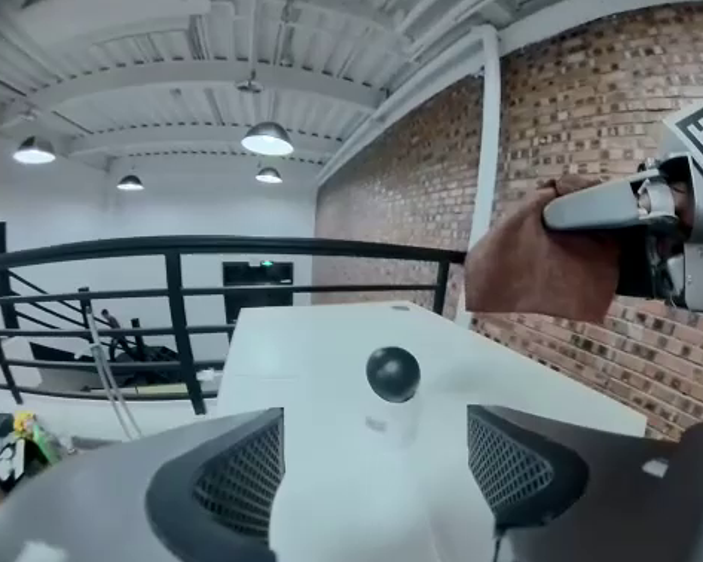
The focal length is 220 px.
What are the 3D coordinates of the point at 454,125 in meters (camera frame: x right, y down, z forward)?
(0.727, -1.186, 1.408)

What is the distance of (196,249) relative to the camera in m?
0.856

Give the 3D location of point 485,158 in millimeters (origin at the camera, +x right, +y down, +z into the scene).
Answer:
(693, -678, 1007)

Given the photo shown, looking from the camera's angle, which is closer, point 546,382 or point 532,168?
point 546,382

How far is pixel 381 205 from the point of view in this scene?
251.3cm

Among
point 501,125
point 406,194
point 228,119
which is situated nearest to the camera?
point 501,125

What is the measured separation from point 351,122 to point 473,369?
411.5 cm

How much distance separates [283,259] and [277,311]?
5740mm

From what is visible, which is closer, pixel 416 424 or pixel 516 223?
pixel 516 223

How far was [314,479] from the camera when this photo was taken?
0.528 ft

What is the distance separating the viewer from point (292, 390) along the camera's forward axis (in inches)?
11.88

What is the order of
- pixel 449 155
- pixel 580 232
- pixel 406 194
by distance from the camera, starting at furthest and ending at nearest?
pixel 406 194
pixel 449 155
pixel 580 232

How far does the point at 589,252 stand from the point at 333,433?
1.018ft

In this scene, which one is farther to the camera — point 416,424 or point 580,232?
point 416,424

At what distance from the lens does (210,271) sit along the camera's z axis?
5.281 metres

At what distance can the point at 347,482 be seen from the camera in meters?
0.159

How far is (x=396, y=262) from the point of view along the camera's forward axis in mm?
2189

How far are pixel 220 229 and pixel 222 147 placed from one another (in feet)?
6.204

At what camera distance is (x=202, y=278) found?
17.104ft

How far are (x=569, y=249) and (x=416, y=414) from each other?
25.3 cm

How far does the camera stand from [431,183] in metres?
1.682

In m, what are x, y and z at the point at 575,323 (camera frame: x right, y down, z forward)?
(0.980, 0.170, 0.691)

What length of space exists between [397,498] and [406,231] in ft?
6.748
